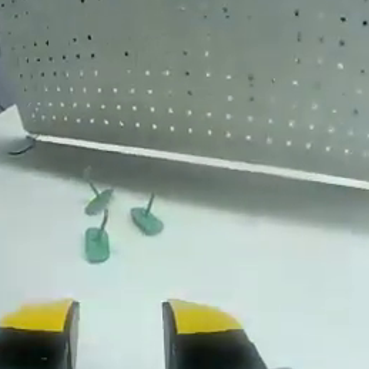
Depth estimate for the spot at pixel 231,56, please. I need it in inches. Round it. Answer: 12
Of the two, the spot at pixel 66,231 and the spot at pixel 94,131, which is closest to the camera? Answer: spot at pixel 66,231
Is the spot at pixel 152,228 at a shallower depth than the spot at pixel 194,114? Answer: Yep.
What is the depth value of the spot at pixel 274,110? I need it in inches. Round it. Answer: 13
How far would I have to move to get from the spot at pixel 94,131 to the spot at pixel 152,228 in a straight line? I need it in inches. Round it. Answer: 8
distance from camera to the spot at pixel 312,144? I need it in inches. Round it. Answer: 14
